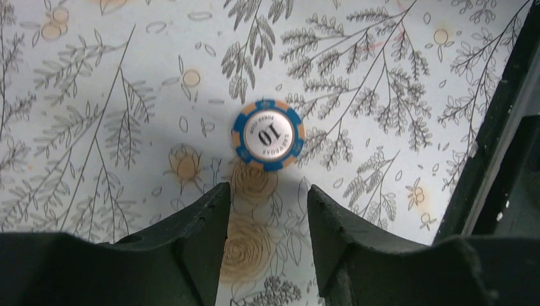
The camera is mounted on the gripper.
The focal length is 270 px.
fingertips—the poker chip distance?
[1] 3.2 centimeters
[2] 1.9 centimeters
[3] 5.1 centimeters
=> 1
